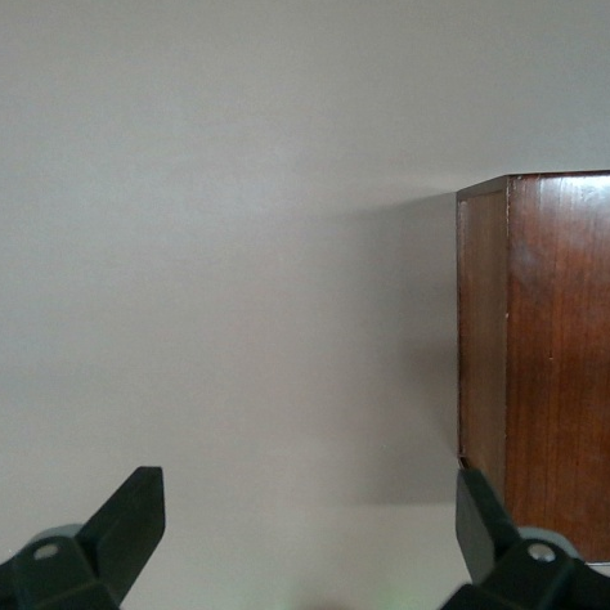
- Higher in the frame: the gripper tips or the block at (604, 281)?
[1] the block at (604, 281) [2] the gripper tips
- 1
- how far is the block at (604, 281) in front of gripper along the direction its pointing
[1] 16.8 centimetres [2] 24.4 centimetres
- 2
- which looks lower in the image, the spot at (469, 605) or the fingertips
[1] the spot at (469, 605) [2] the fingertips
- 1
